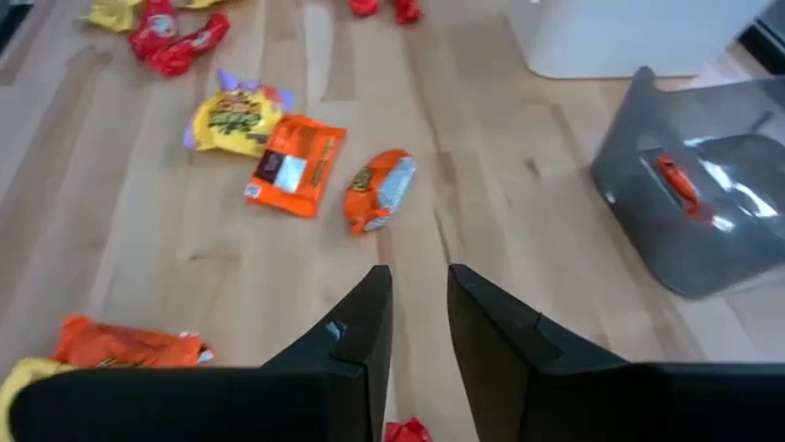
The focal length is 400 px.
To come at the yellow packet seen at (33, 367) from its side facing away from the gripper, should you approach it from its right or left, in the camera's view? left
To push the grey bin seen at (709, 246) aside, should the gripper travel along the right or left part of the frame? right
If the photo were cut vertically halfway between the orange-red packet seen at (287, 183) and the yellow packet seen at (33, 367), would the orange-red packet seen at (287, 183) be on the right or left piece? right
